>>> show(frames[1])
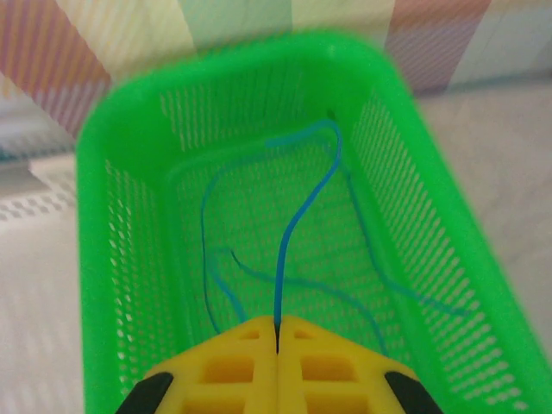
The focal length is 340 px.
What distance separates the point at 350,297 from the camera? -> ~298 mm.
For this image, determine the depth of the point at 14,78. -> ~308 mm.
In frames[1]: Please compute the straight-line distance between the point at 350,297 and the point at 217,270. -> ~123 mm.
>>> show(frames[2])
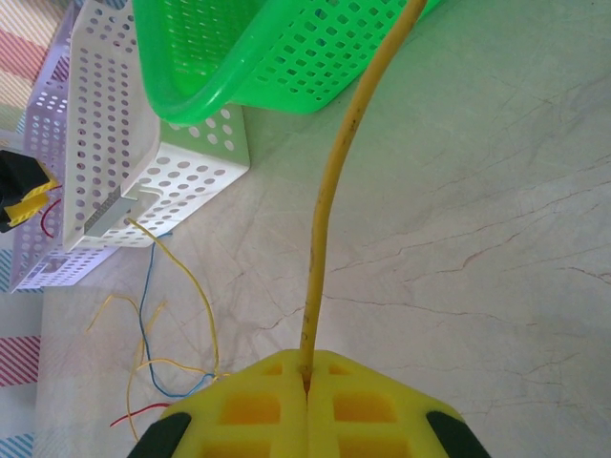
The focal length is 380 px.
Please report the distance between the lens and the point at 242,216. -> ~303 mm.
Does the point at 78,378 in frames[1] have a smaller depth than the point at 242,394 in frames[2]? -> No.
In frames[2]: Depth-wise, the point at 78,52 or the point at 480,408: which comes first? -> The point at 480,408.
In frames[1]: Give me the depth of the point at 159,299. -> ~286 mm.
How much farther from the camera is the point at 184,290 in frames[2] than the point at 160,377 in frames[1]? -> 290 mm.
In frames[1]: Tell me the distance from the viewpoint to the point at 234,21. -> ~283 mm.
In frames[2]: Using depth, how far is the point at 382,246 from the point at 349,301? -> ~38 mm.
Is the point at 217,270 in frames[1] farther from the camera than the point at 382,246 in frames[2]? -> Yes.
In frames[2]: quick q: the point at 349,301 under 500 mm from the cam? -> Yes.
